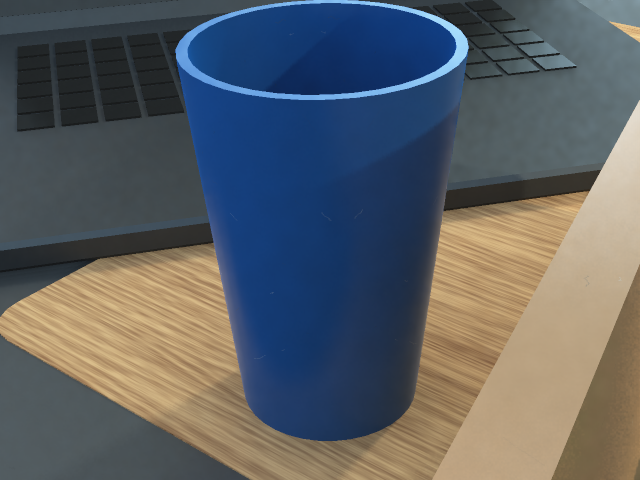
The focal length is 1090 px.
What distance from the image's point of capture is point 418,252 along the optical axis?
283 mm

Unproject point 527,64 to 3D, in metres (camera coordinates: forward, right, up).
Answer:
(0.526, 0.101, 0.085)

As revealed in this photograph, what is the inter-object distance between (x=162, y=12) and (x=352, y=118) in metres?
0.381

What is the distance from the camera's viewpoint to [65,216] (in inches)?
15.89

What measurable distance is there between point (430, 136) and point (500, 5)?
0.371 meters

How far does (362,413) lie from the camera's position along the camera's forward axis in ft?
0.996

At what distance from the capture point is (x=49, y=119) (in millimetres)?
481

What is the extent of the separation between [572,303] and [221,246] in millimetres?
152

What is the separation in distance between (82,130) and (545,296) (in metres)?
0.353

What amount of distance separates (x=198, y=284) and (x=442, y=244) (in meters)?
0.092

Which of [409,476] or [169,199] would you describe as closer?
[409,476]

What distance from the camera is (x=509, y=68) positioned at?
522mm

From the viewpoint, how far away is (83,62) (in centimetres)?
54.3

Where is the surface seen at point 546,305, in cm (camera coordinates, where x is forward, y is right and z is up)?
(14.8, 3.1, -0.9)

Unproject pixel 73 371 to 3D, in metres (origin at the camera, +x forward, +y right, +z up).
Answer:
(0.340, -0.077, -0.041)

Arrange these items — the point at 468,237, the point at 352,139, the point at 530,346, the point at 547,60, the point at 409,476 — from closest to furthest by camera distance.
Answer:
the point at 530,346
the point at 352,139
the point at 409,476
the point at 468,237
the point at 547,60

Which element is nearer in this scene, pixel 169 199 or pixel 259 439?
pixel 259 439

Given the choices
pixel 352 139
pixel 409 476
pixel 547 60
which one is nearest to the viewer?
pixel 352 139

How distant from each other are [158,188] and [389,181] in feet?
0.587

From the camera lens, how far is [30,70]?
0.535m

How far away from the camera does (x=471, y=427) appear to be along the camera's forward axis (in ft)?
0.415

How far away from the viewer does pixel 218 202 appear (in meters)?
0.277
